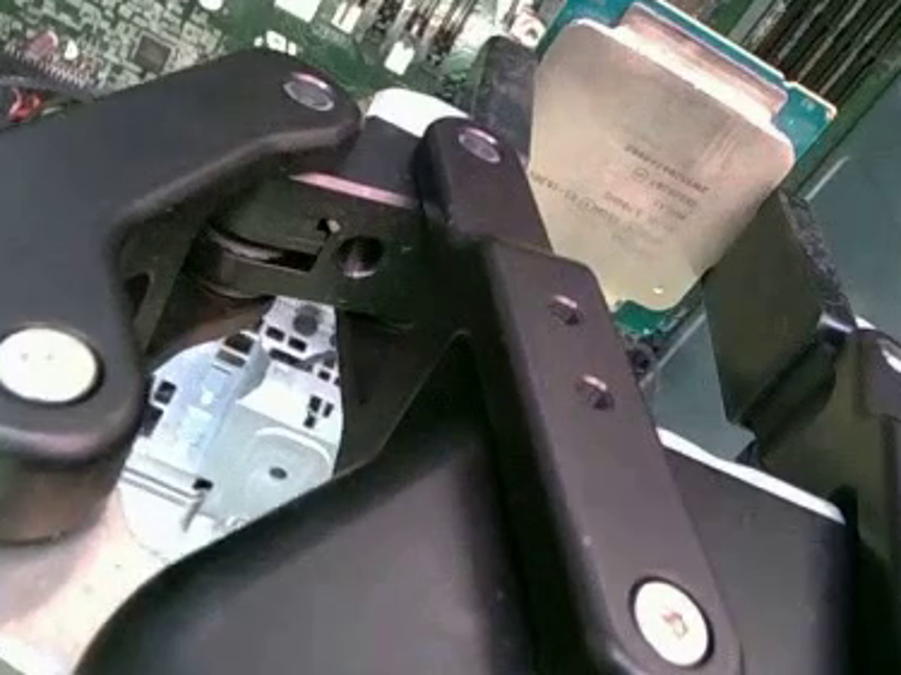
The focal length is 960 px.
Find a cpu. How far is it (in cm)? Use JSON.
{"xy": [657, 166], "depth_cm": 14.6}
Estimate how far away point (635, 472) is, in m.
0.072
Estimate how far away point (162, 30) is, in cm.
32.4
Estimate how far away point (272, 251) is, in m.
0.102
